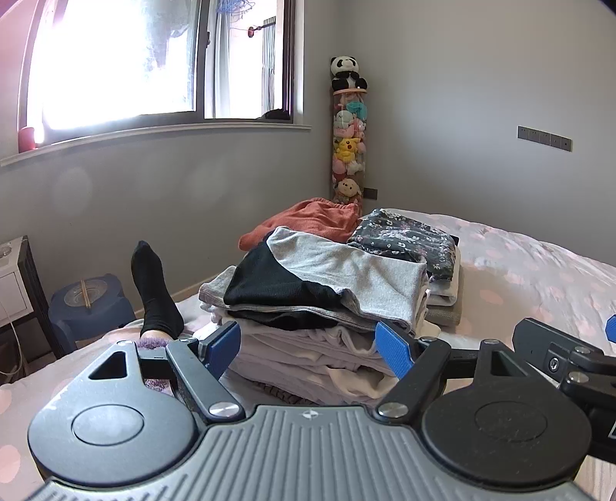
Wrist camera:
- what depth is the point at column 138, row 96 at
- approx. 107.2 cm
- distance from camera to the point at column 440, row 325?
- approx. 52.1 cm
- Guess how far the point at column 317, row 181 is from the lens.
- approx. 212.2 cm
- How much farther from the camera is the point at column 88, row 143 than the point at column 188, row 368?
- approx. 75.3 cm
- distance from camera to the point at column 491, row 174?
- approx. 163.1 cm
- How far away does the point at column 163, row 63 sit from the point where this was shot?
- approx. 110.7 cm
